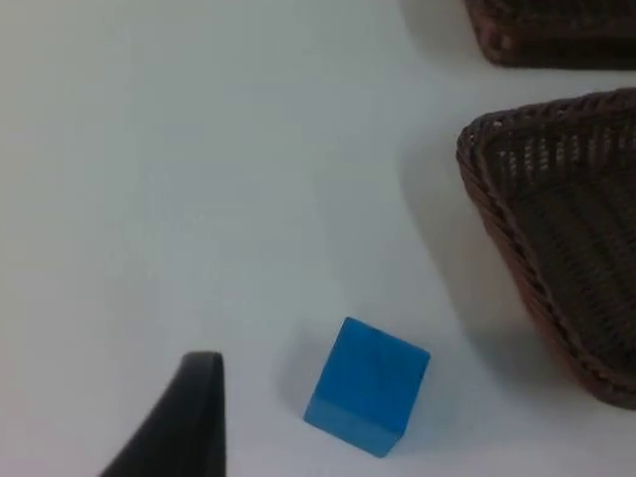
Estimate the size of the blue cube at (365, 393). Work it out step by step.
Physical size ~ 6.4 cm
Edge pixels: (345, 440), (392, 336)
Apparent size = sqrt((392 - 345)**2 + (440 - 336)**2) = 114 px
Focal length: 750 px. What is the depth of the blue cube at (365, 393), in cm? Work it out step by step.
Depth = focal length * physical size / apparent size = 750 * 6.4 / 114 = 42.1 cm
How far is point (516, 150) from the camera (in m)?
0.49
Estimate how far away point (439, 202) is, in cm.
51.4
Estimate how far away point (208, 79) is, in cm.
56.1
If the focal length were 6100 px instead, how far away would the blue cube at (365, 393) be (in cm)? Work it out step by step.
Depth = focal length * physical size / apparent size = 6100 * 6.4 / 114 = 342.5 cm
